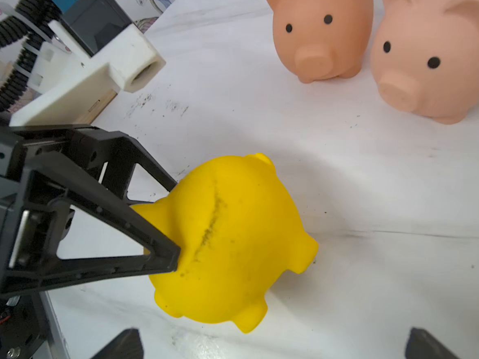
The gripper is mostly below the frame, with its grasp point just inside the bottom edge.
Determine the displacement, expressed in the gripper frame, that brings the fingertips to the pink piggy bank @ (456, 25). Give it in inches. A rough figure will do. right by 5 inches / up by 4 inches / forward by 5 inches
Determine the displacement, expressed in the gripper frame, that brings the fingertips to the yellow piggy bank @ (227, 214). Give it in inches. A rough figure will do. left by 1 inch / up by 0 inches / forward by 3 inches
